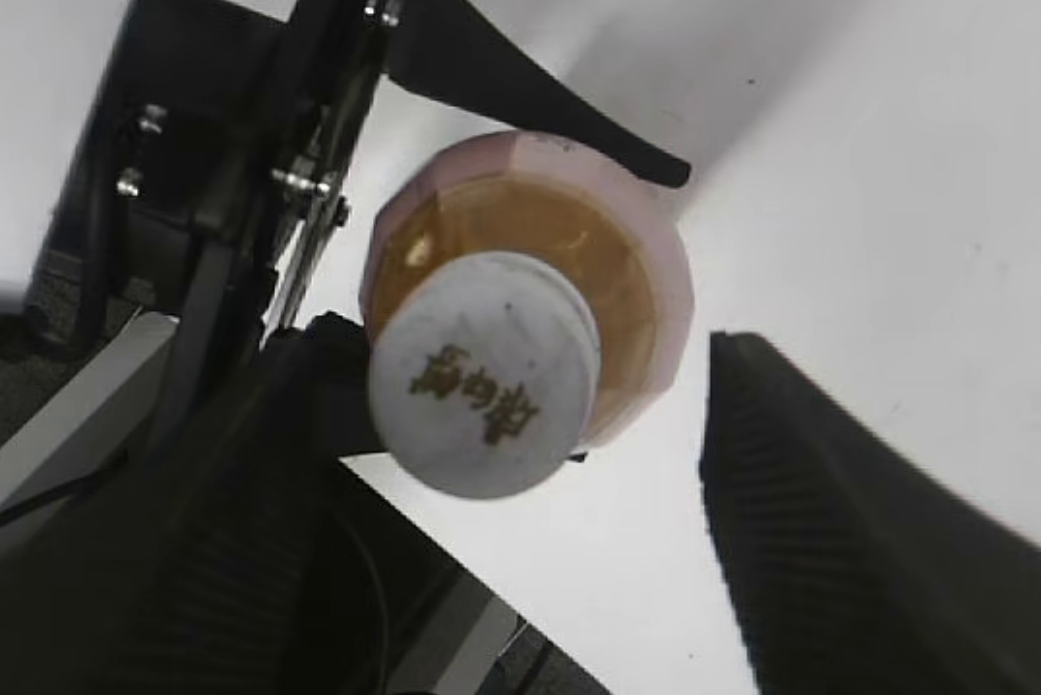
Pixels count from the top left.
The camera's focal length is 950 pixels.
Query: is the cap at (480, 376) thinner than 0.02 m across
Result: nope
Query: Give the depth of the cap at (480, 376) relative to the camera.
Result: 0.115 m or so.
